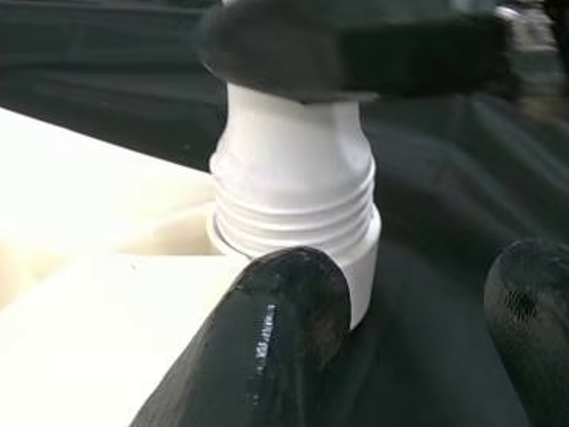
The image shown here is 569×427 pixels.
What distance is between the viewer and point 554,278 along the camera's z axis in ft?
0.25

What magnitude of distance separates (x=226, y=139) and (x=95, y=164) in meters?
0.06

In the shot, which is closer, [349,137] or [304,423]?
[304,423]

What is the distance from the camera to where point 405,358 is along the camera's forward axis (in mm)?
194

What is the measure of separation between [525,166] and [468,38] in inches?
7.18

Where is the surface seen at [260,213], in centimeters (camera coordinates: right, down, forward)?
(-0.6, 0.0, 18.1)

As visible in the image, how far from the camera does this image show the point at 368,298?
0.21 m

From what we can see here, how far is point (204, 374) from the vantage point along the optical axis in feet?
0.21

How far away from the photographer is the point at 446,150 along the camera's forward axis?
299mm

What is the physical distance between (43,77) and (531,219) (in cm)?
26.7

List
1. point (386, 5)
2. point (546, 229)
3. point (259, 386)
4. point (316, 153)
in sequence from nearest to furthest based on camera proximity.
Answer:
point (259, 386)
point (386, 5)
point (316, 153)
point (546, 229)

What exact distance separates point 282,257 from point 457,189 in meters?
0.20

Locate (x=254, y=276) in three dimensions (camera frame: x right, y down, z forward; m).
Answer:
(-0.004, 0.008, 0.086)

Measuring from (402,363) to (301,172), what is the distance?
6.7 cm

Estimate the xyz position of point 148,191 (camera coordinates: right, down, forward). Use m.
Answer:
(-0.043, -0.007, 0.214)

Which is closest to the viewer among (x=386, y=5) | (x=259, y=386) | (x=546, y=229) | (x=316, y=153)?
(x=259, y=386)

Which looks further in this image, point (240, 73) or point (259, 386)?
point (240, 73)

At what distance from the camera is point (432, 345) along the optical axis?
0.20 m

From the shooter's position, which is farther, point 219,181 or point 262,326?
point 219,181

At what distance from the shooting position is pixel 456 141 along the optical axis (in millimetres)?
306

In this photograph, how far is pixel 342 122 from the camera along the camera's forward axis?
6.93 inches

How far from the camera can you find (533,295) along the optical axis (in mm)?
79

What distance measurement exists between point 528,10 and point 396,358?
0.11m
